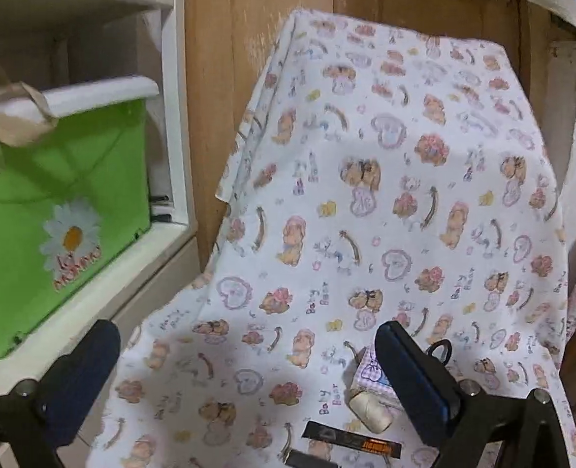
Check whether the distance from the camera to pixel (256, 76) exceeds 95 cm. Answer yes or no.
No.
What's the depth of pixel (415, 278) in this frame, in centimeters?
29.7 cm.
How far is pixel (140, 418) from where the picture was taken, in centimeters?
23.7 cm.
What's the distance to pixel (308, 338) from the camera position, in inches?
13.0 in.
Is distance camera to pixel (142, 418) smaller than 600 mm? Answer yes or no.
Yes.
